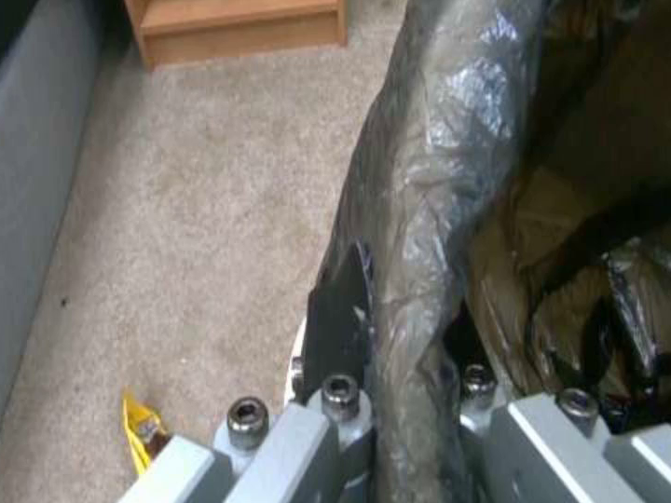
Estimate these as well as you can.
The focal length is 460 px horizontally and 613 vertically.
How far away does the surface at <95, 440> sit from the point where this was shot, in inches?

Approximately 19.6 inches.

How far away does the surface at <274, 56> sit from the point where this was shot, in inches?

Approximately 34.3 inches.

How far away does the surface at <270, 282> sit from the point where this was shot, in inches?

Approximately 23.2 inches.

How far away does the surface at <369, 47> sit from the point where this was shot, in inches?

Approximately 34.3 inches.

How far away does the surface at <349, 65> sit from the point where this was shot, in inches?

Approximately 33.1 inches.

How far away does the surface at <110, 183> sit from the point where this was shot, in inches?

Approximately 27.9 inches.

